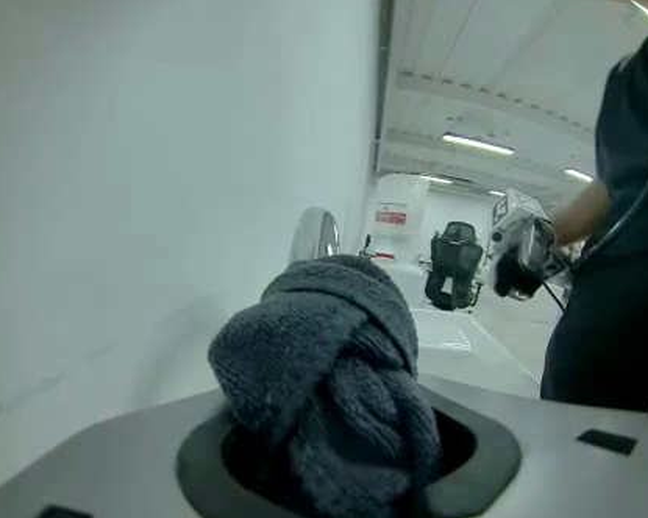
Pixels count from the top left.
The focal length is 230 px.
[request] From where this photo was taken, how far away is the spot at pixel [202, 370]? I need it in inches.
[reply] 8.0 in
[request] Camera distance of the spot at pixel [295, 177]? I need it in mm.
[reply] 398 mm
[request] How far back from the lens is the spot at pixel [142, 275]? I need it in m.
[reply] 0.132 m
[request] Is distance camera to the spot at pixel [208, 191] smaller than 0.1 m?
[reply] nope
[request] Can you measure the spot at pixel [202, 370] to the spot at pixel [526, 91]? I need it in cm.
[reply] 361.2 cm
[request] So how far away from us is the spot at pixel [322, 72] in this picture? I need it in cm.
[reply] 41.0 cm
